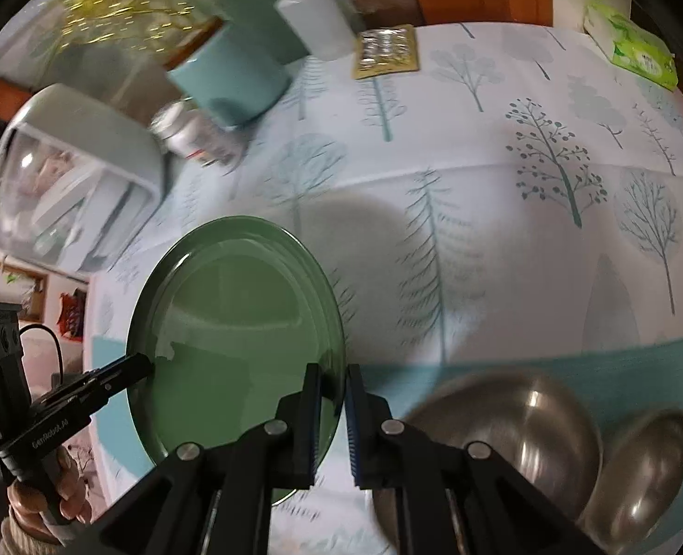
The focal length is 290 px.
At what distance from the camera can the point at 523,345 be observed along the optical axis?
0.153 metres

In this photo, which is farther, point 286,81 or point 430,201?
point 286,81

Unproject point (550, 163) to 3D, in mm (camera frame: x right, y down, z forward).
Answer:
(165, -93, 166)

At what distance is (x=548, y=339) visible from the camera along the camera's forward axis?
14.6 centimetres

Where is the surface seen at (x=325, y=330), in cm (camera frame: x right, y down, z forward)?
(-0.7, 2.5, 13.1)

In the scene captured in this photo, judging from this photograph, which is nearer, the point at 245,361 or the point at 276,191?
the point at 245,361

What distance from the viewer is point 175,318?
175mm

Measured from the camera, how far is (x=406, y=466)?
2.30 inches

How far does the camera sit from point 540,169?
0.169 m

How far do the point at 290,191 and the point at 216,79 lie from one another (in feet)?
0.533

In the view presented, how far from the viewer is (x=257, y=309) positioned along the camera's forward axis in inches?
5.98

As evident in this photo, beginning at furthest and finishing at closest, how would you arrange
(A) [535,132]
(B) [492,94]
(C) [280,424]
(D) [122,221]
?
(D) [122,221]
(B) [492,94]
(A) [535,132]
(C) [280,424]

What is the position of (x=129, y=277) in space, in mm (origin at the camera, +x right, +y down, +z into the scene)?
(-330, -6, 353)

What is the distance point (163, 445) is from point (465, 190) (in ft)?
0.944

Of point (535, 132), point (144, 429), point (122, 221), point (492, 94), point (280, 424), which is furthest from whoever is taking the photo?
point (122, 221)

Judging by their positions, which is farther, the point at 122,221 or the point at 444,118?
the point at 122,221

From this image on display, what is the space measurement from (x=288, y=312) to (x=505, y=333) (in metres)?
0.136

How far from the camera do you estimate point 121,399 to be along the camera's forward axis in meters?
0.313

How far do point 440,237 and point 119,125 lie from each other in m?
0.448

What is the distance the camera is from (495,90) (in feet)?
0.639

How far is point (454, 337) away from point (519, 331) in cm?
4.5

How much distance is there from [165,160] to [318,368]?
0.446 meters

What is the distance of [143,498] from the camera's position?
1.56 inches
